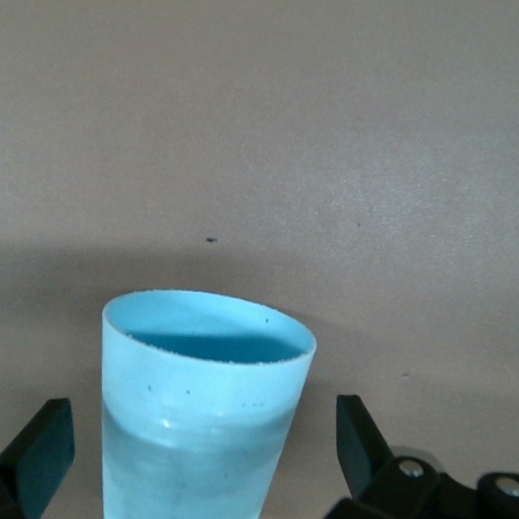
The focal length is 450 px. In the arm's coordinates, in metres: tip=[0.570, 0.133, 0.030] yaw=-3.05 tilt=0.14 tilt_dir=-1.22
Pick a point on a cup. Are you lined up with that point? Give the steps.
Cup: at (202, 416)
Spot straight below the gripper: (205, 405)
Gap right in the picture ≈ 0.003 m
Gap up in the picture ≈ 0.010 m, after correcting for the viewing angle (in raw pixels, the point is below the landing spot)
Picture right, in the arm's axes = (cos(yaw), sin(yaw)) = (cos(-3.05), sin(-3.05)) = (-0.996, -0.091)
Picture up, in the arm's axes = (-sin(yaw), cos(yaw)) = (0.091, -0.996)
Move = gap right * picture right + gap up * picture up = 0.003 * (-0.996, -0.091) + 0.010 * (0.091, -0.996) = (-0.002, -0.010) m
Goal = tip + move = (0.570, 0.133) + (-0.002, -0.010) = (0.568, 0.123) m
Length of the move = sqrt((-0.002)^2 + (-0.010)^2) = 0.010 m
Lined up (within 0.02 m)? 0.010 < 0.02, so yes
